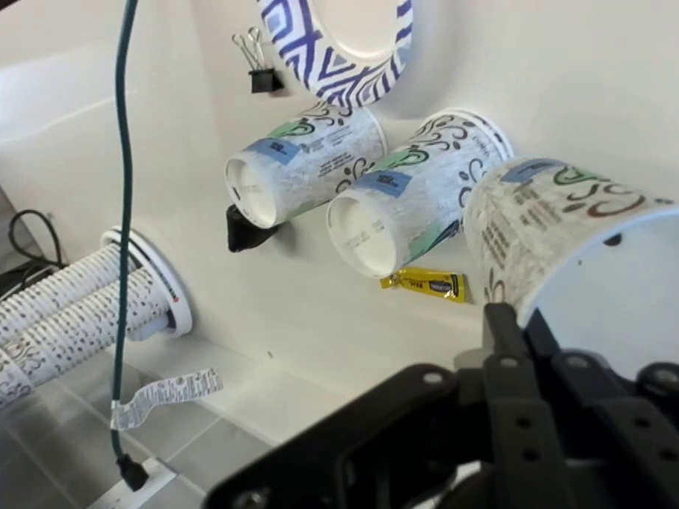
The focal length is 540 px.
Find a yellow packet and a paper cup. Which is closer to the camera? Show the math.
Yellow packet: at (441, 284), depth ~ 53.5 cm
Paper cup: at (299, 165), depth ~ 42.9 cm
Comparison: 42.9 < 53.5
Answer: paper cup
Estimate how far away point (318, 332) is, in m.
0.779
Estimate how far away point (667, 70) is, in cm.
30.6
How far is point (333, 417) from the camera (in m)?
0.108
